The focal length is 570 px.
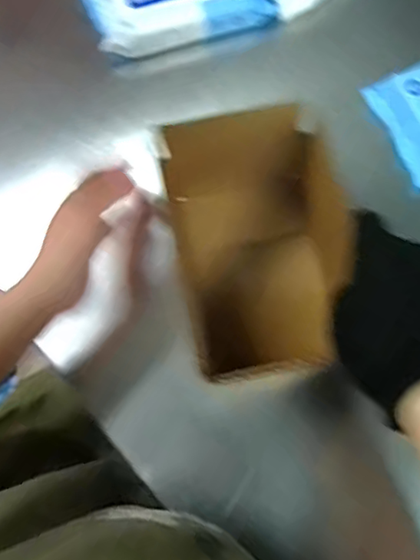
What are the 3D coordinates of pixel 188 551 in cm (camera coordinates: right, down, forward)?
(-1.0, 13.7, 32.9)

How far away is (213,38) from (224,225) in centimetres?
19.9

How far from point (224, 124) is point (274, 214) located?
12.8 cm

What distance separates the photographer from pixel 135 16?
505mm

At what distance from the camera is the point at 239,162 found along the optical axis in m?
0.445

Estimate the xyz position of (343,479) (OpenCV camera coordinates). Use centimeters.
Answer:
(12.5, 17.8, 56.4)

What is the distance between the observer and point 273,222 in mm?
485

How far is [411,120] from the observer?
0.488 meters

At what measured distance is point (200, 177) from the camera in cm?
48.9

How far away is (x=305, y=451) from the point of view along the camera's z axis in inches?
22.75

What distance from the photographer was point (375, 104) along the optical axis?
50.1 centimetres

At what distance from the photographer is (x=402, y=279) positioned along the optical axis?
30.1 cm

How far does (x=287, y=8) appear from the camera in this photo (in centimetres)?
52.2

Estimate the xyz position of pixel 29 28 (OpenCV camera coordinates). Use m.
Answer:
(-0.462, -0.645, 1.370)
